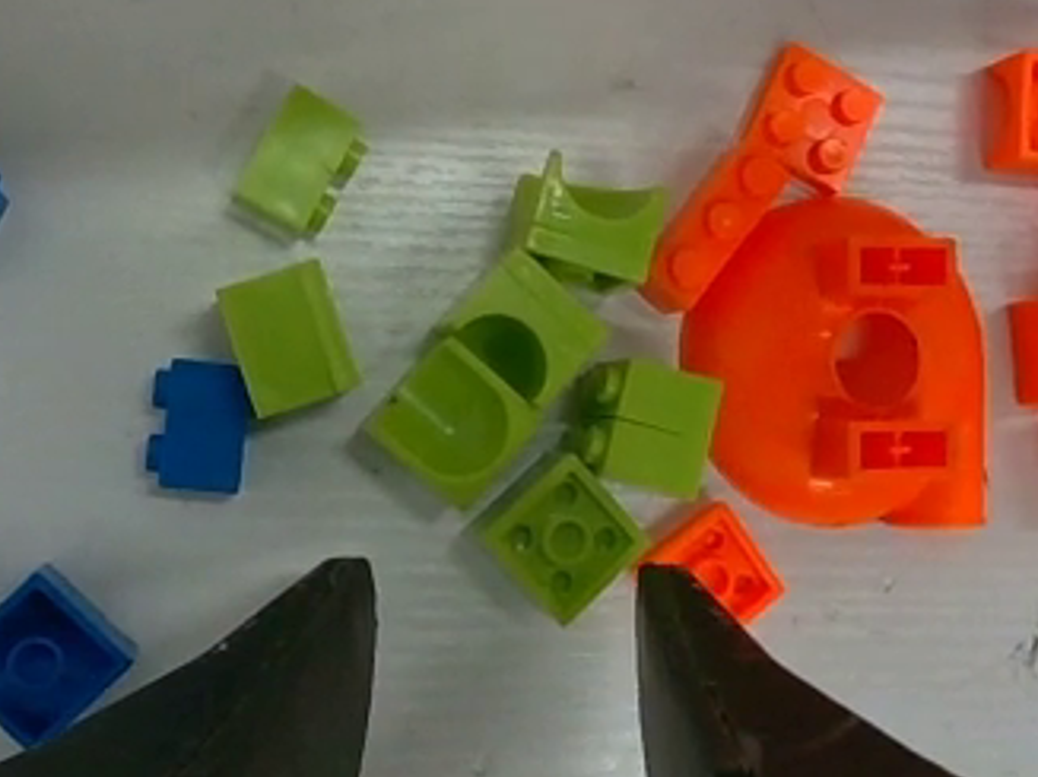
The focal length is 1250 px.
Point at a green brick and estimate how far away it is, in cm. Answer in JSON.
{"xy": [284, 321], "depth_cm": 14.4}
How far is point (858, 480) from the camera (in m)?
0.16
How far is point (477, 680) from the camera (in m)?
0.17
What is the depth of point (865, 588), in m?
0.18
